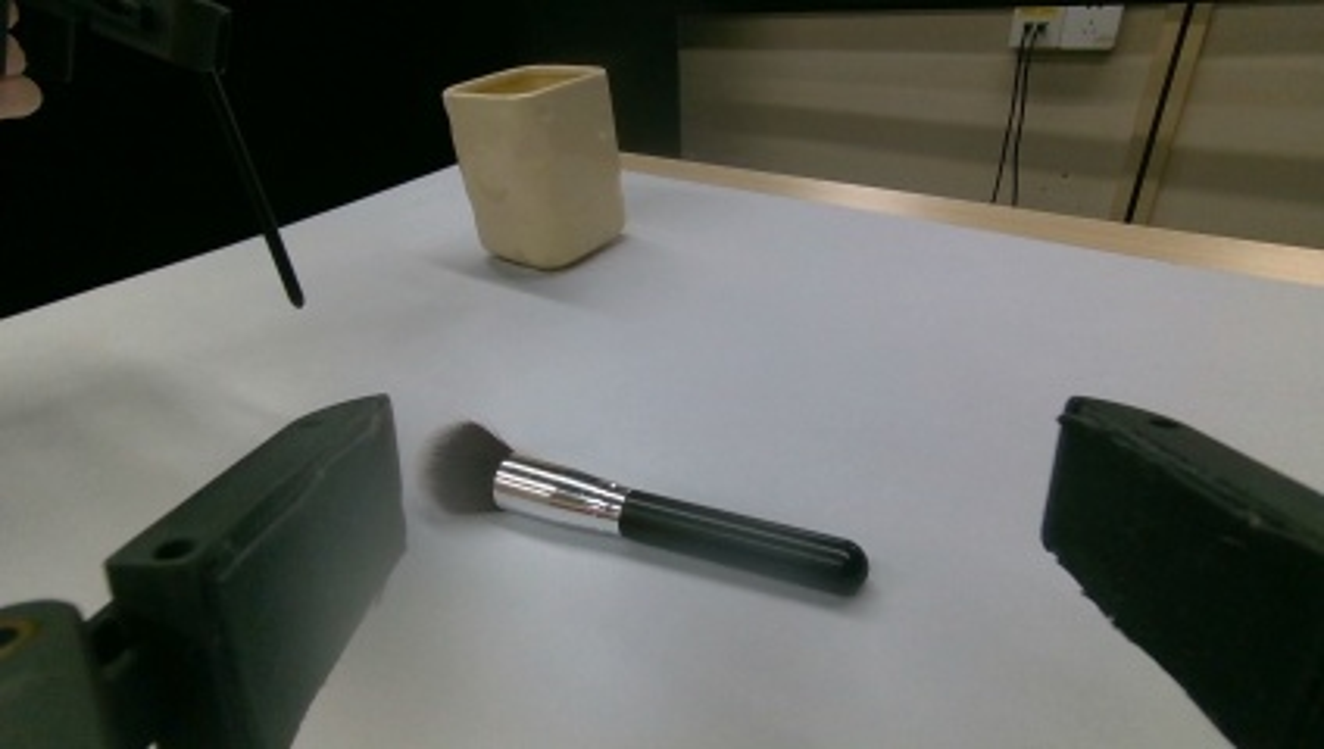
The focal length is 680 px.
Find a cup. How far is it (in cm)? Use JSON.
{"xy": [532, 113], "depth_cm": 37.6}
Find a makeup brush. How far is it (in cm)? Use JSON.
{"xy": [485, 479], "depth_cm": 24.8}
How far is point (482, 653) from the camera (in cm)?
20.5
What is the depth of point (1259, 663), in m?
0.06
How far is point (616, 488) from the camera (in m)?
0.23
